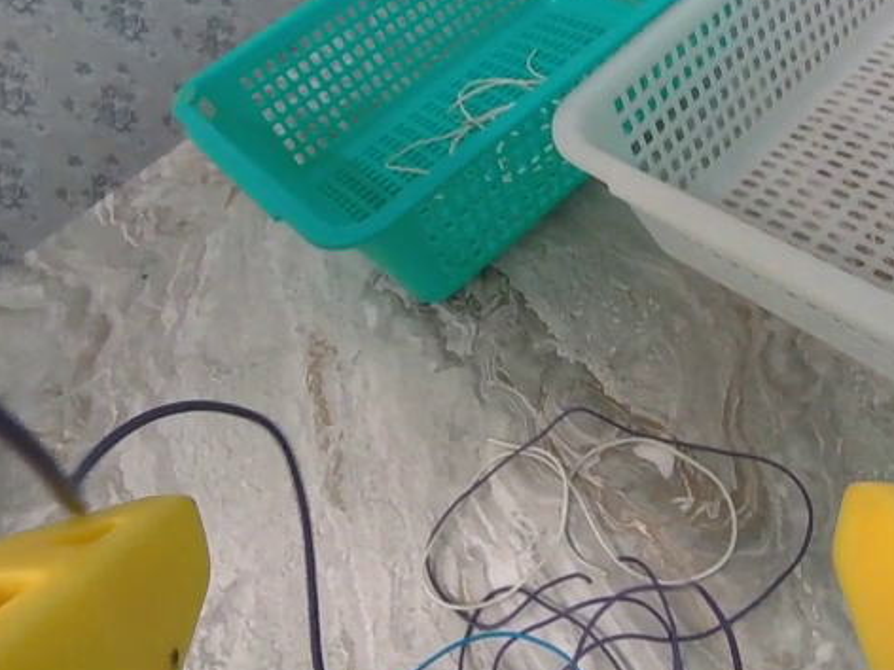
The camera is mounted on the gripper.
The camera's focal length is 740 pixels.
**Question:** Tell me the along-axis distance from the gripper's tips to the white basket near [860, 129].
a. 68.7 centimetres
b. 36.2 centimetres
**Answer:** b.

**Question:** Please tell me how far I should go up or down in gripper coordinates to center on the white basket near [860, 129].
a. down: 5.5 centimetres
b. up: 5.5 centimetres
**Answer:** a.

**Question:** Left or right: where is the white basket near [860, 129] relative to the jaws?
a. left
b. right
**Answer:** b.

